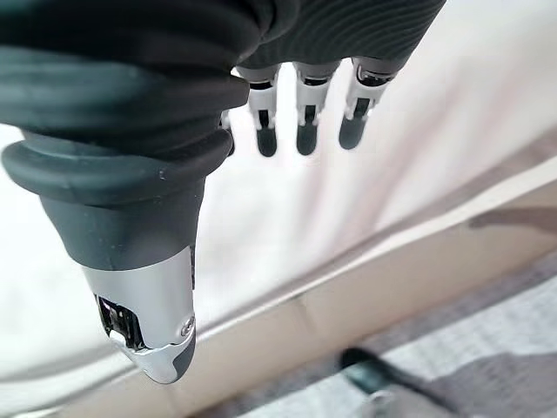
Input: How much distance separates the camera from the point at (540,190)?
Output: About 32.2 centimeters.
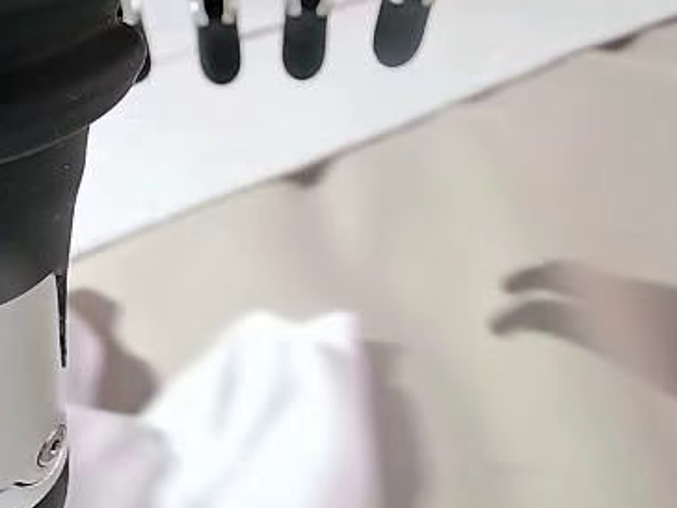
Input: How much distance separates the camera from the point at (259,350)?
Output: About 25.0 centimeters.
